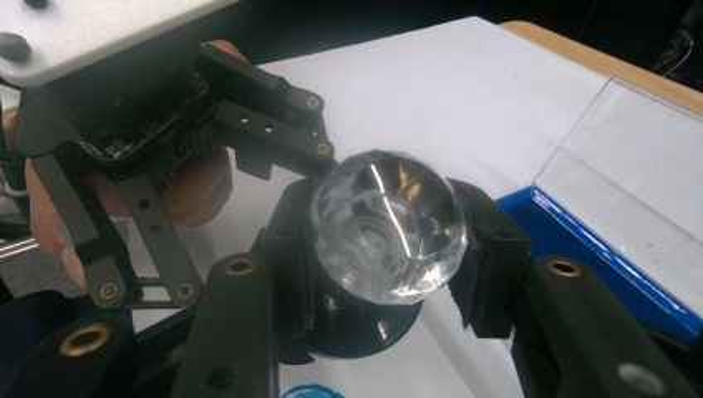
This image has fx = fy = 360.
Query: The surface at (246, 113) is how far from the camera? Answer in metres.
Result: 0.143 metres
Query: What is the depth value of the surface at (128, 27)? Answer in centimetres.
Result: 8.4 centimetres
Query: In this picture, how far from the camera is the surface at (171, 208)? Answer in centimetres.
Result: 16.4 centimetres
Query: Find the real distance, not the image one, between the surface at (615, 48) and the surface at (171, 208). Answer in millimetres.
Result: 1583 millimetres
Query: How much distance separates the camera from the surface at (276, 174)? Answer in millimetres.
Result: 296 millimetres
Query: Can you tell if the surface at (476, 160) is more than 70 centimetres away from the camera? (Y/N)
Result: N
